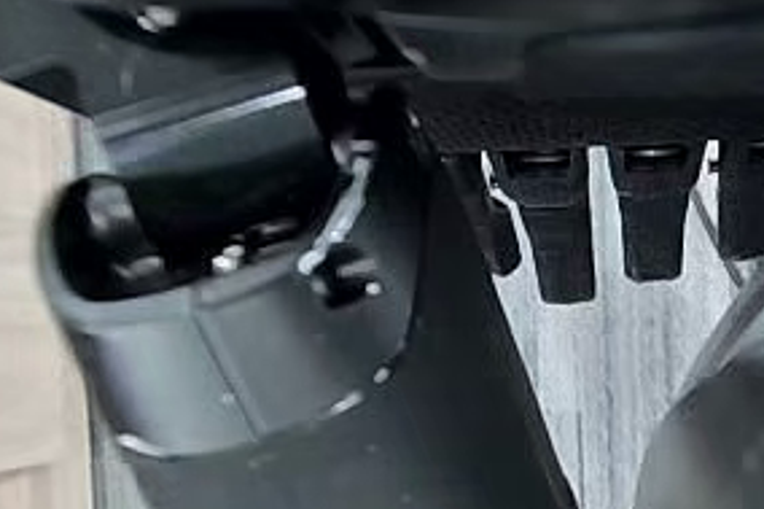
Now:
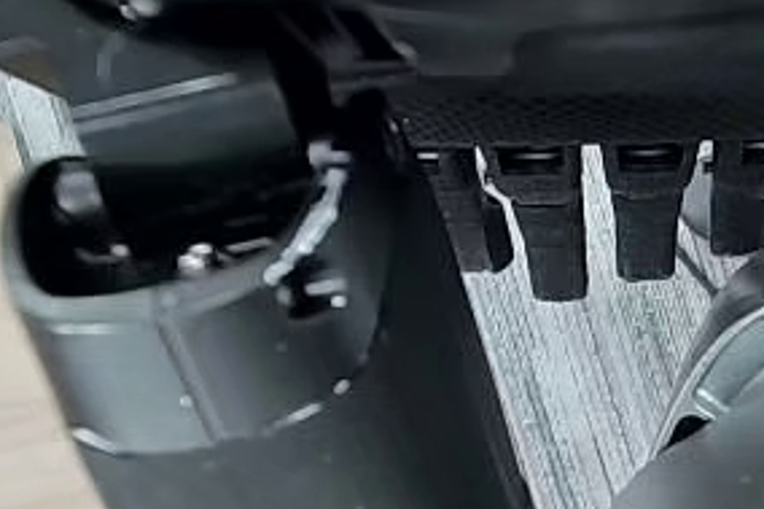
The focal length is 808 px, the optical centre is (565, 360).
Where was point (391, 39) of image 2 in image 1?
on the gripper
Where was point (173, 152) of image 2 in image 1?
on the gripper
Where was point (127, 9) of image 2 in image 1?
on the gripper
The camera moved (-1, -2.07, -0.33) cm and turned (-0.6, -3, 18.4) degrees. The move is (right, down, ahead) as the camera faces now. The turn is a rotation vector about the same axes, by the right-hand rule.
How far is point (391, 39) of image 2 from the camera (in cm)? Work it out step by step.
In image 1: it moves with the camera, so can't triangulate
Depth ≈ 5.7 cm
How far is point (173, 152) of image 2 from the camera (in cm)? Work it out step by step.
In image 1: it moves with the camera, so can't triangulate
Depth ≈ 5.8 cm
